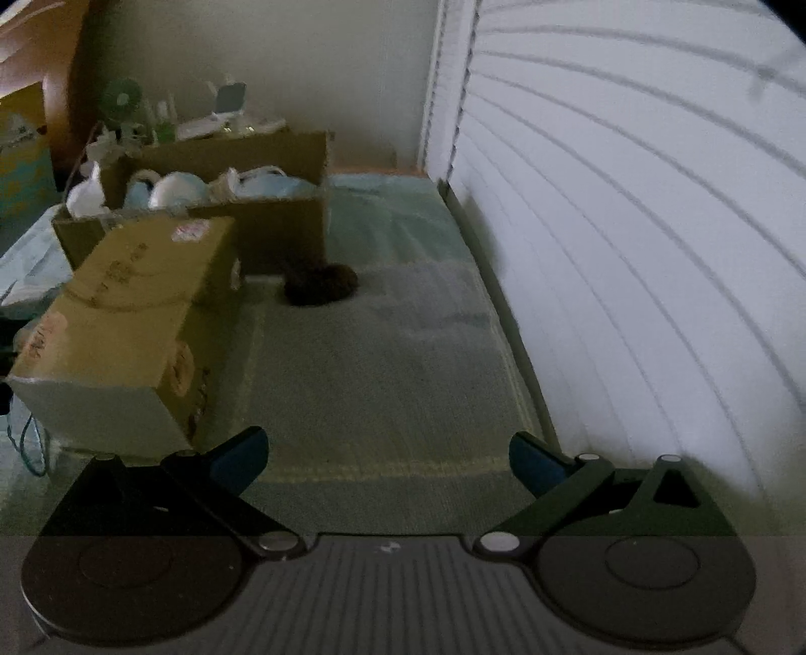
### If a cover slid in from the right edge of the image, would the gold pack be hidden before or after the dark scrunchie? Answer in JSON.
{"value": "after"}

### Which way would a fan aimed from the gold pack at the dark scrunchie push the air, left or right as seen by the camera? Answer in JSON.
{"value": "right"}

